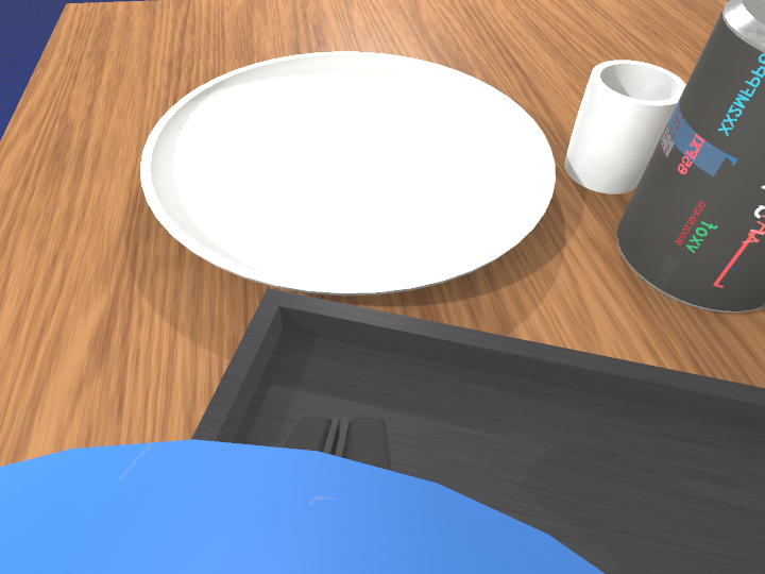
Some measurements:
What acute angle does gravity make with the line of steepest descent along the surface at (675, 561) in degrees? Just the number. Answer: 90
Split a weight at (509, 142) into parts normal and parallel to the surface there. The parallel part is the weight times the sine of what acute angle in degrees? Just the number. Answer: 24
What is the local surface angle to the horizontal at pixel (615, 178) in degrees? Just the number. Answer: 86
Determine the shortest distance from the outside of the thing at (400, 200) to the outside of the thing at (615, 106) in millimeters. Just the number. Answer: 13
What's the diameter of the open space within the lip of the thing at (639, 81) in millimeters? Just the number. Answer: 37
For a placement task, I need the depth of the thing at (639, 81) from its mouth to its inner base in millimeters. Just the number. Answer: 48
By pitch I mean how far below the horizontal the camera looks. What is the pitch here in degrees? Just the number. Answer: 48
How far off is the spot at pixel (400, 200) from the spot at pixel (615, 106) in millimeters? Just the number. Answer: 111
